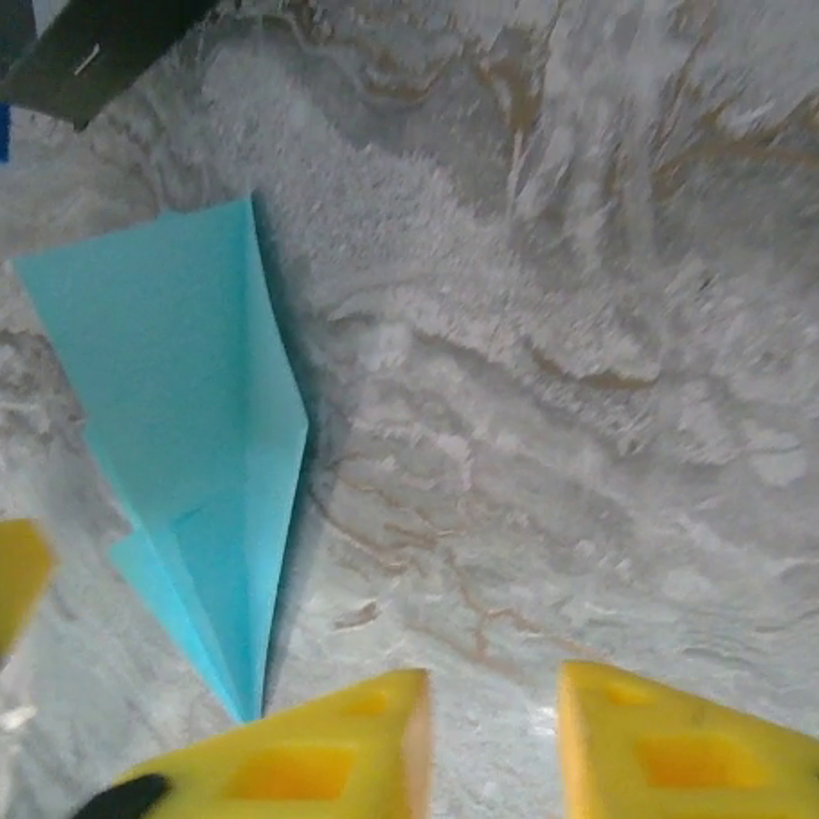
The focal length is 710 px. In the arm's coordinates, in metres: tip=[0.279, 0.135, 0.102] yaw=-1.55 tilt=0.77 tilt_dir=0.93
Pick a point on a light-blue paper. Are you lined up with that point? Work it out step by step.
Light-blue paper: at (155, 310)
Spot straight below the gripper: (729, 578)
Gap right in the image ≈ -0.181 m
Gap up in the image ≈ 0.080 m
Image right, in the arm's axes = (cos(yaw), sin(yaw)) = (cos(-1.55), sin(-1.55)) = (0.021, -1.000)
Image up, in the arm's axes = (-sin(yaw), cos(yaw)) = (1.000, 0.021)
Move = gap right × image right + gap up × image up = -0.181 × (0.021, -1.000) + 0.080 × (1.000, 0.021) = (0.076, 0.183) m
Goal = tip + move = (0.279, 0.135) + (0.076, 0.183) = (0.355, 0.318) m
Distance to move = √(0.076² + 0.183²) = 0.198 m
Lined up (within 0.02 m)? 0.198 ≥ 0.02, so no
